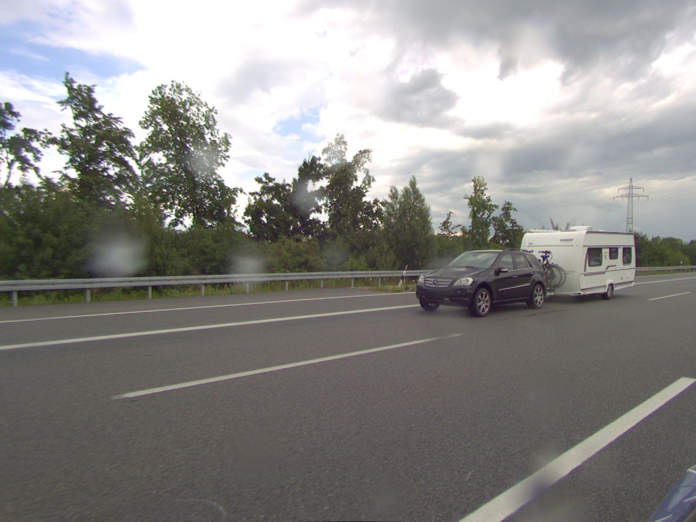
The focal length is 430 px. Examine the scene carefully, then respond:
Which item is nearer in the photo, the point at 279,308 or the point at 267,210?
the point at 279,308

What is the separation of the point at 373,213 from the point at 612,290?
23193 mm

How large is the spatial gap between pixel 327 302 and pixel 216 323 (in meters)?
5.05

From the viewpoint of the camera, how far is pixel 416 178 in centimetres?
2843

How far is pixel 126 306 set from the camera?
13.0 m

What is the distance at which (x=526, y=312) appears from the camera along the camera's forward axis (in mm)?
11487

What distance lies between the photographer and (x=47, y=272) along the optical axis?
1590 cm

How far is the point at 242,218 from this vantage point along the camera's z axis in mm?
29041

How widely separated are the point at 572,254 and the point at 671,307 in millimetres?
3150

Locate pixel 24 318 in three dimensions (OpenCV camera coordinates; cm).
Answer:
(-778, 133, 1052)

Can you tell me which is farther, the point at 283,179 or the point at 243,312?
the point at 283,179

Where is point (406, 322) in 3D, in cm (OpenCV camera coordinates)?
(132, 133, 980)

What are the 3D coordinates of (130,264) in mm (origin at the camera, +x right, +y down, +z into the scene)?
(-8590, 120, 17180)

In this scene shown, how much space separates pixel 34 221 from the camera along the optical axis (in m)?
16.1

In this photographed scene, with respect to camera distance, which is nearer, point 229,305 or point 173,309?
point 173,309

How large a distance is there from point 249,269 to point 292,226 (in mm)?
8886

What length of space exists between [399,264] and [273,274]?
27.0 ft

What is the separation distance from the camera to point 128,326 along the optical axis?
29.8 feet

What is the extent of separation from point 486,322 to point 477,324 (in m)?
0.34

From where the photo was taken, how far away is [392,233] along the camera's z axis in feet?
91.3

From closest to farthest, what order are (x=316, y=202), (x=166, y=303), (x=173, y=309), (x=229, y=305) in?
1. (x=173, y=309)
2. (x=229, y=305)
3. (x=166, y=303)
4. (x=316, y=202)

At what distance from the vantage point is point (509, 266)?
11.7m

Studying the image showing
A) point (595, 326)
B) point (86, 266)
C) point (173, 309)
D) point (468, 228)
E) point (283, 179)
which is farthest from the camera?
point (468, 228)
